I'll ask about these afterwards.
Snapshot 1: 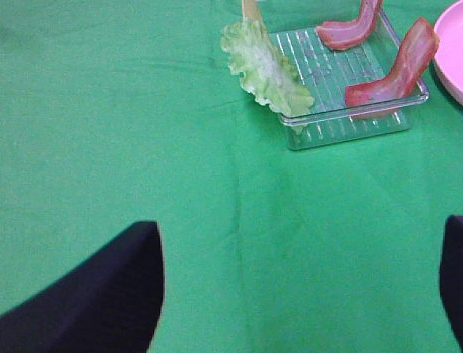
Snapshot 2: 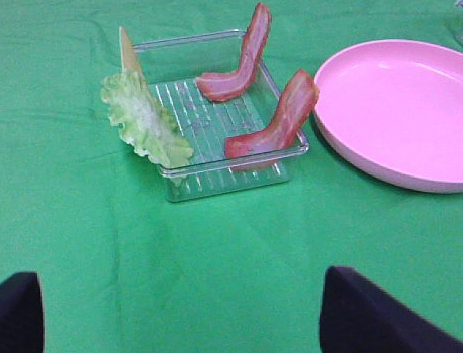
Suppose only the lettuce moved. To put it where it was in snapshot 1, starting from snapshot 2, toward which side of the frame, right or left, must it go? right
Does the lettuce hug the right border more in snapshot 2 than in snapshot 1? no
